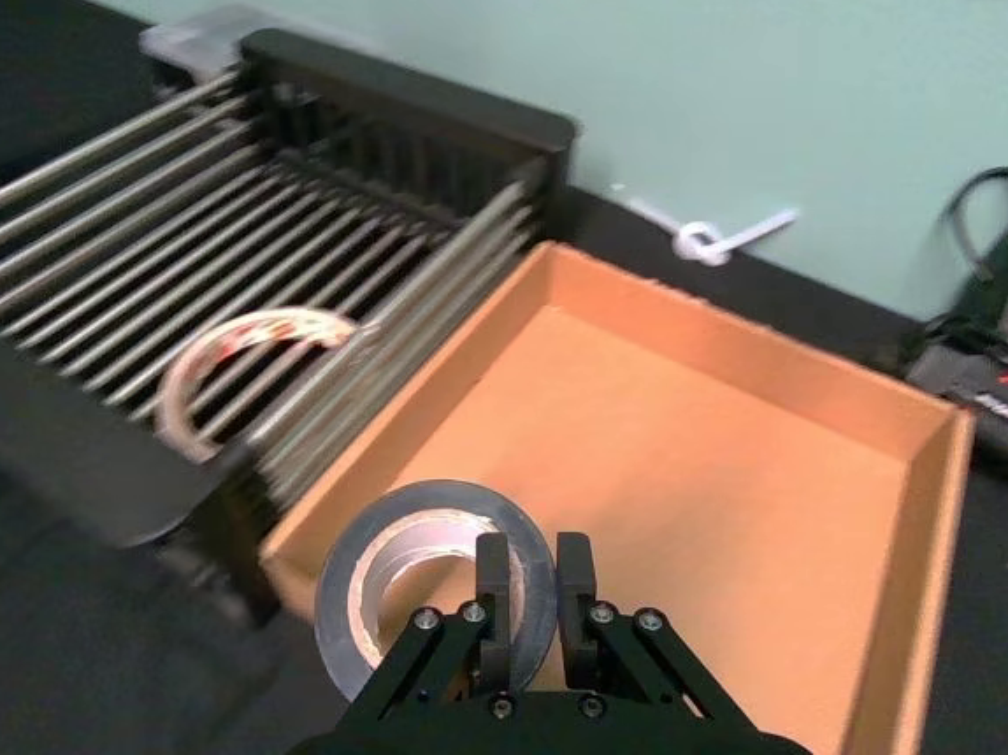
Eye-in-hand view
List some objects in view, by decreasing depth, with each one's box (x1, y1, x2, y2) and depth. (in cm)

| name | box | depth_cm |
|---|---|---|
| clear plastic container | [139, 4, 374, 88] | 47.8 |
| beige tape roll | [156, 307, 356, 464] | 29.7 |
| orange cardboard box | [263, 244, 971, 755] | 28.8 |

